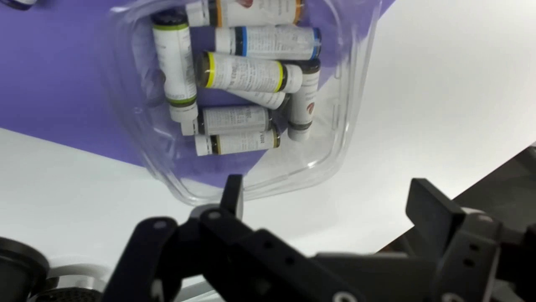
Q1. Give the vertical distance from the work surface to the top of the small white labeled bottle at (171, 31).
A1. 32 millimeters

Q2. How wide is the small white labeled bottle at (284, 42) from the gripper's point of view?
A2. 22 millimeters

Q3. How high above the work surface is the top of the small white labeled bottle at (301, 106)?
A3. 33 millimeters

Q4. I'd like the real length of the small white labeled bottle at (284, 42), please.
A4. 75 millimeters

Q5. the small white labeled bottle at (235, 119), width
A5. 23 millimeters

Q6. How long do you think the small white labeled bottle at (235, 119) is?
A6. 75 millimeters

